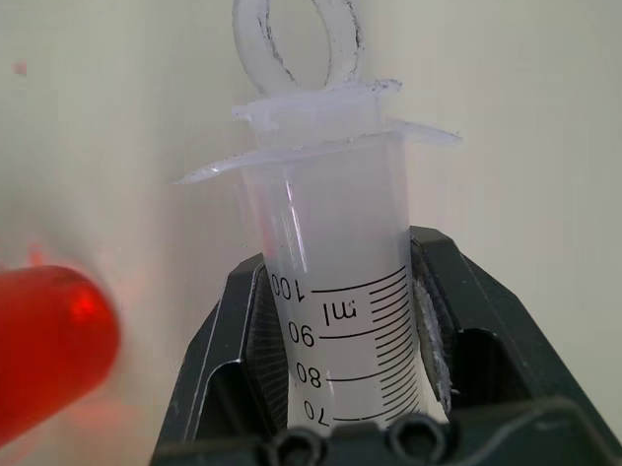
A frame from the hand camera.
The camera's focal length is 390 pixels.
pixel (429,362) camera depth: 7.6 cm
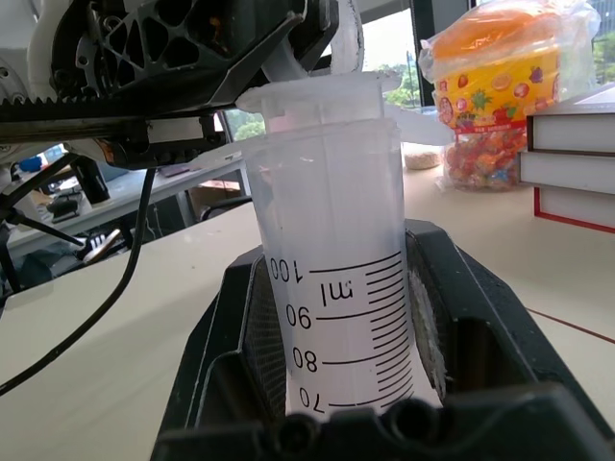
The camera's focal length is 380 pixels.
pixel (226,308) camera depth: 7.0 cm
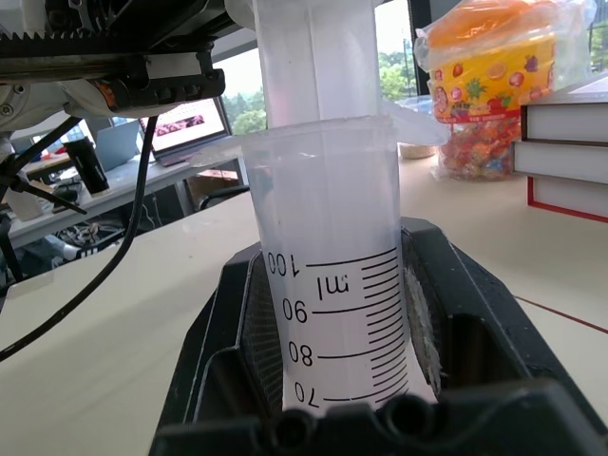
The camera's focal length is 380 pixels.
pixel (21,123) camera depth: 18.4 cm
